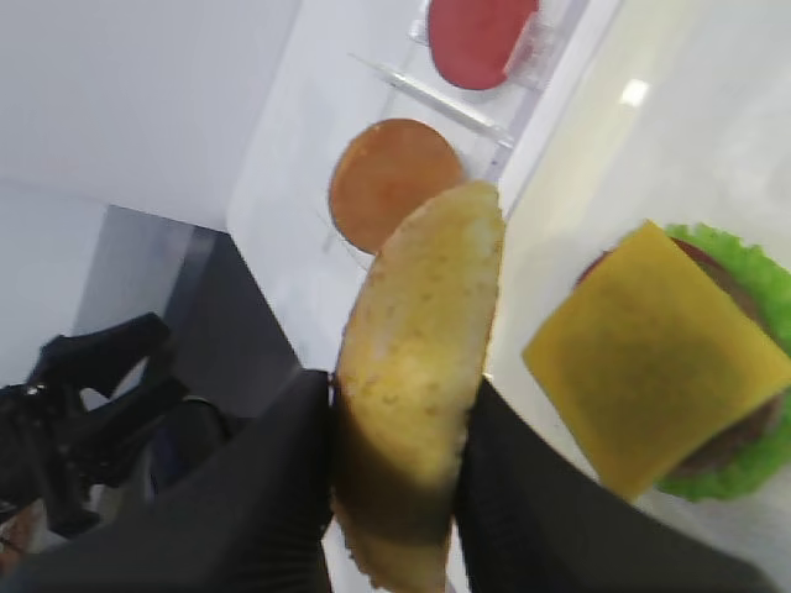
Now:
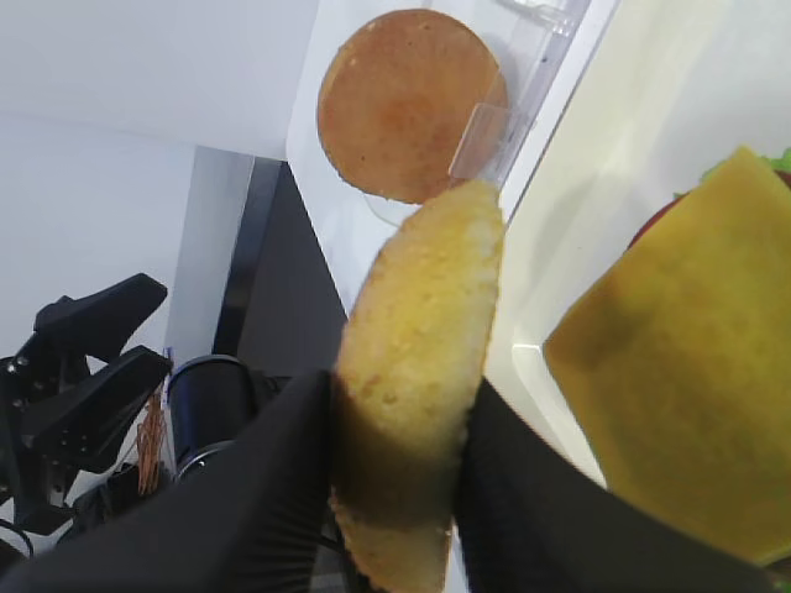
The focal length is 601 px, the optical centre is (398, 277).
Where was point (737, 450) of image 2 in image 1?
[658, 399]
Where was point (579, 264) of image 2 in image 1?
[528, 308]
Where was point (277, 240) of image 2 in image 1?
[212, 303]
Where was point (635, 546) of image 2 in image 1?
on the gripper
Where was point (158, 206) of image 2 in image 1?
[59, 272]
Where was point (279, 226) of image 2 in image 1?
[216, 290]
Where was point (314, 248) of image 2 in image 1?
[261, 309]
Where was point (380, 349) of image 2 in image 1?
moved
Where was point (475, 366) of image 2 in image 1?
moved
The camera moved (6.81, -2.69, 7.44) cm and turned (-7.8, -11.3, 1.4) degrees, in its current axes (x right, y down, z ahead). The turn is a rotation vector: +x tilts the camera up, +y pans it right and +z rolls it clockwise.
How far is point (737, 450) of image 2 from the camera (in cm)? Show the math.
Match in image 1: (658, 399)
Lens distortion: small
Corrected for the turn = (658, 399) rotated by (7.8, 11.3, -1.4) degrees = (810, 316)
Parallax in y = 316 - 450 = -134 px
Pixels from centre = 316 - 277 = 39 px
Depth = (focal length * move down - pixels from centre * move ahead) / parallax = (601 * (-2.69) - 39 * 7.44) / (-134) = (-1616.69 - 290.16) / (-134) = -1906.85 / (-134) = 14.2 cm
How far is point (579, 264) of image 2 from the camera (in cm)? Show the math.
Match in image 1: (528, 308)
Lens distortion: small
Corrected for the turn = (528, 308) rotated by (7.8, 11.3, -1.4) degrees = (660, 220)
Parallax in x = 660 - 579 = 81 px
Pixels from centre = 660 - 398 = 262 px
Depth = (focal length * move right - pixels from centre * move ahead) / parallax = (601 * 6.81 - 262 * 7.44) / 81 = (4092.81 - 1949.28) / 81 = 2143.53 / 81 = 26.5 cm
